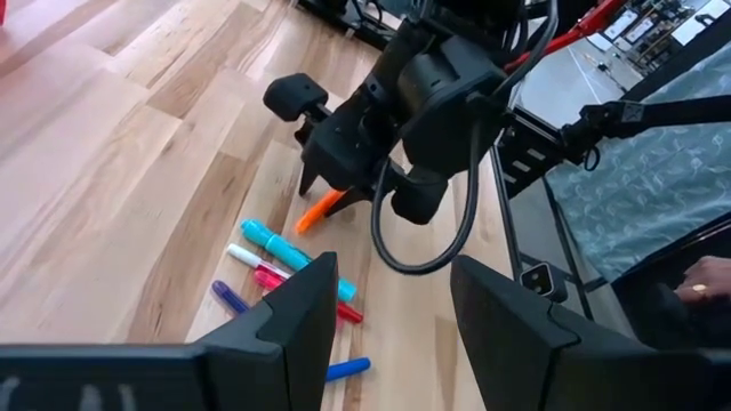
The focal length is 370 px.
In the image from the wrist camera, what shift lines the gripper up on the pink marker seen at x=268, y=274? Reply in plain English. Slide 9.8 centimeters to the left and 11.0 centimeters down.
how far till the fingertips are even with the pink marker seen at x=268, y=274
Reply in plain English. Estimated 19.0 centimeters.
